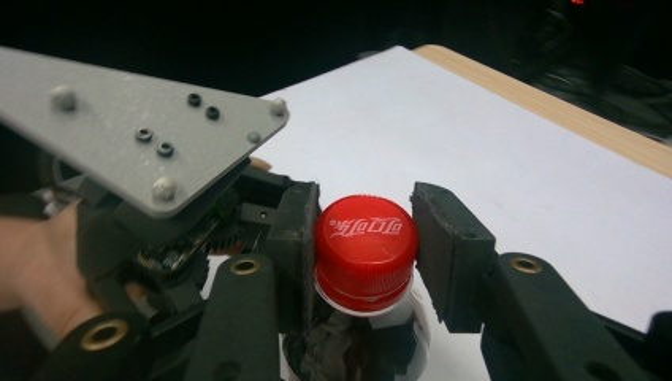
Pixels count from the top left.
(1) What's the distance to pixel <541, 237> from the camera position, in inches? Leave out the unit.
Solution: 12.9
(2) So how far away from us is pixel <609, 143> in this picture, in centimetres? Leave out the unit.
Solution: 44.0
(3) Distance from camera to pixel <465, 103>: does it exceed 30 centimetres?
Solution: Yes.
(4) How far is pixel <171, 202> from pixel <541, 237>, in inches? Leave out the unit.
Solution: 13.3
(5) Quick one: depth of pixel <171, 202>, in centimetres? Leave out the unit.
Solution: 9.5
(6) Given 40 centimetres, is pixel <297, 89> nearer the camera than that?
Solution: No.
